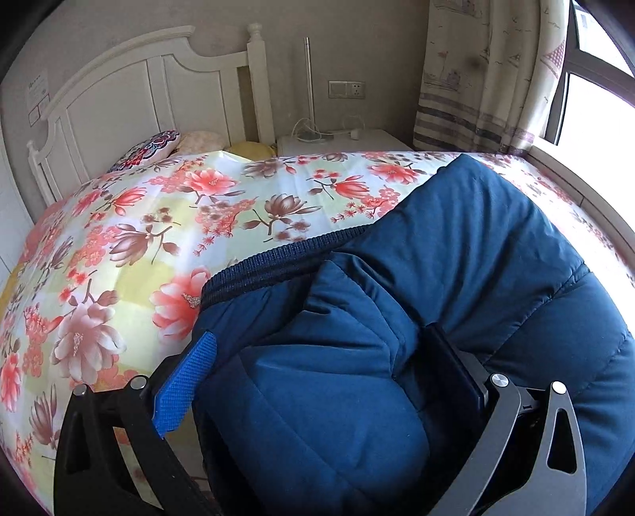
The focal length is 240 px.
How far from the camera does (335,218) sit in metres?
0.273

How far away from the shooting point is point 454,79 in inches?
24.02

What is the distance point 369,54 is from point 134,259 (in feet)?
3.759

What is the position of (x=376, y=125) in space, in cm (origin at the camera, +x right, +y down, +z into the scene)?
(27.6, -65.3, 102.0)

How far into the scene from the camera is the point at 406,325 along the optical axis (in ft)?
0.348

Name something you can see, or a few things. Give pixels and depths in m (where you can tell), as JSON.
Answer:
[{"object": "curtain", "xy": [484, 72]}, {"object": "white headboard", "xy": [139, 95], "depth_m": 0.656}, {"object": "ribbed knit hem", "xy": [278, 262]}, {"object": "white nightstand", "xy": [341, 139], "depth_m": 0.898}, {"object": "large dark blue padded jacket", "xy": [457, 246], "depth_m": 0.125}, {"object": "floral bedspread", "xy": [167, 222], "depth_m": 0.242}]

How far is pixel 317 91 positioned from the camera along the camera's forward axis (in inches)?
34.32

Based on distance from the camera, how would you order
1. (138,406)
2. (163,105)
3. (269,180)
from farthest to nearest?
(163,105) > (269,180) > (138,406)

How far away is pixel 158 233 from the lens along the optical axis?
22.7cm

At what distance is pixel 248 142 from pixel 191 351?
1024 mm

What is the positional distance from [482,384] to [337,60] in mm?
1152

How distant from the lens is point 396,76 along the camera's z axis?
848 mm

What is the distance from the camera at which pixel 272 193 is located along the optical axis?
0.318 metres

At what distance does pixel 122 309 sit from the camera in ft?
0.511

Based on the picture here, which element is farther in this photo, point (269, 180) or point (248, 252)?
point (269, 180)

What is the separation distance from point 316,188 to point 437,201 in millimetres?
211

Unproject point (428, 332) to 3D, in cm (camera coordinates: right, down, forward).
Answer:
(5.0, 3.2, 10.1)

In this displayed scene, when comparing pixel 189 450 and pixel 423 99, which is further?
pixel 423 99
